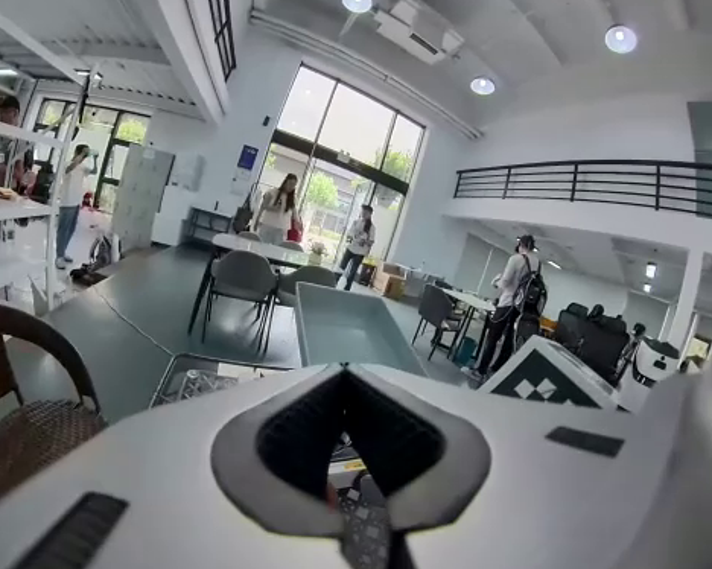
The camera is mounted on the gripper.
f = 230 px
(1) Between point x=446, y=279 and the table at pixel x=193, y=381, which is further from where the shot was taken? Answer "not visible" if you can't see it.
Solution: Point x=446, y=279.
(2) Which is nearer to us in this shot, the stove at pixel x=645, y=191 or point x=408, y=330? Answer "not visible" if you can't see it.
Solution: not visible
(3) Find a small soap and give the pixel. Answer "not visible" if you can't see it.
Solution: not visible
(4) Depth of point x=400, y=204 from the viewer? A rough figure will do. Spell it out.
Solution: Eighteen feet.
